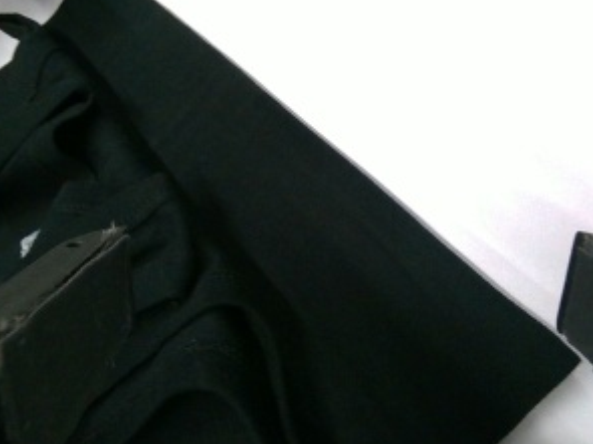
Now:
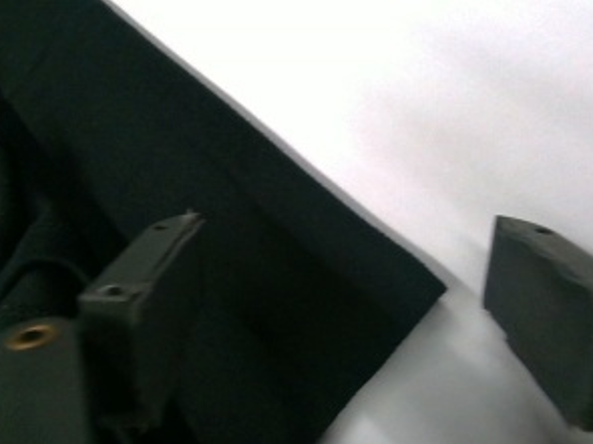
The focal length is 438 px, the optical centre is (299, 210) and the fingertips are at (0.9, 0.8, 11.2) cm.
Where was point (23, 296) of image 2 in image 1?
[208, 332]
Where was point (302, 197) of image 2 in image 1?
[444, 268]
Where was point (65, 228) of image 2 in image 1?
[235, 275]
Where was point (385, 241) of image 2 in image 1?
[521, 313]
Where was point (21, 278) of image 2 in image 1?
[201, 316]
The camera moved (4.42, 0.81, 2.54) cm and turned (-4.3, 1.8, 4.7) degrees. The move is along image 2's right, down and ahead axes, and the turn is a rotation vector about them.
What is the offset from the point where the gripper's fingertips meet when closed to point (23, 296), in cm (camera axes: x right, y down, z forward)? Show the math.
Same point in image 1: (208, 332)
Lens distortion: small
Corrected for the turn = (208, 332) rotated by (4.3, -1.8, -4.7) degrees = (204, 305)
Shift in x = 204 − 23 = 181 px
Pixels from centre = 204 − 299 = -95 px
Depth = (focal length × move right − pixels from centre × move ahead) / shift = (438 × 4.42 − (-95) × 2.54) / 181 = (1935.96 − (-241.3)) / 181 = 2177.26 / 181 = 12.0 cm
Right of the camera = (x − centre x) × depth / focal length = (23 − 299) × 12.0 / 438 = -7.6 cm
Down from the camera = (y − centre y) × depth / focal length = (296 − 210) × 12.0 / 438 = 2.4 cm
Offset = (right, down, depth) − fingertips = (-7.6, 2.4, 12.0) − (0.9, 0.8, 11.2) = (-8.5, 1.6, 0.8) cm
Is that point where the fingertips would close? no
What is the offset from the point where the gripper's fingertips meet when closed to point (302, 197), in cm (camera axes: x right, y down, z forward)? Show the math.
Same point in image 1: (444, 268)
Lens distortion: small
Corrected for the turn = (444, 268) rotated by (4.3, -1.8, -4.7) degrees = (431, 223)
Shift in x = 431 − 302 = 129 px
Pixels from centre = 431 − 299 = 132 px
Depth = (focal length × move right − pixels from centre × move ahead) / shift = (438 × 4.42 − 132 × 2.54) / 129 = (1935.96 − 335.28) / 129 = 1600.68 / 129 = 12.4 cm
Right of the camera = (x − centre x) × depth / focal length = (302 − 299) × 12.4 / 438 = 0.1 cm
Down from the camera = (y − centre y) × depth / focal length = (197 − 210) × 12.4 / 438 = -0.4 cm
Offset = (right, down, depth) − fingertips = (0.1, -0.4, 12.4) − (0.9, 0.8, 11.2) = (-0.8, -1.2, 1.2) cm
Is that point where the fingertips would close? maybe
